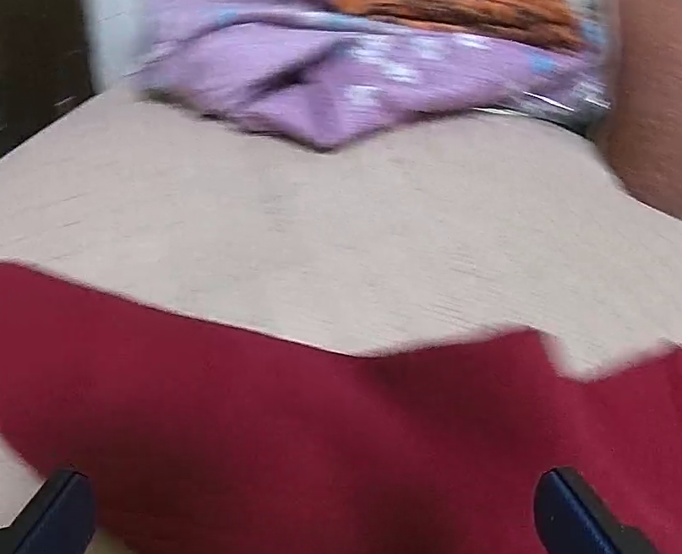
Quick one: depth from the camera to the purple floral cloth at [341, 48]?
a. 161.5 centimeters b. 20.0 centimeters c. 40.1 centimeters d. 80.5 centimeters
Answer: c.
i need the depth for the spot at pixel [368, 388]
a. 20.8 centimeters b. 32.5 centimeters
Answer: a.
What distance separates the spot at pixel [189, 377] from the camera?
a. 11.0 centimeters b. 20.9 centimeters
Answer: b.
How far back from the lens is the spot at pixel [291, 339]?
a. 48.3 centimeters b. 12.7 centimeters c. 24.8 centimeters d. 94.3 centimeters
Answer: c.
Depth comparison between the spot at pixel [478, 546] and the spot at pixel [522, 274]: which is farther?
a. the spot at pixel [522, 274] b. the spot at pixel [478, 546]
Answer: a.
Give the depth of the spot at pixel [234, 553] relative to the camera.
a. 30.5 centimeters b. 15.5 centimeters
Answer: b.
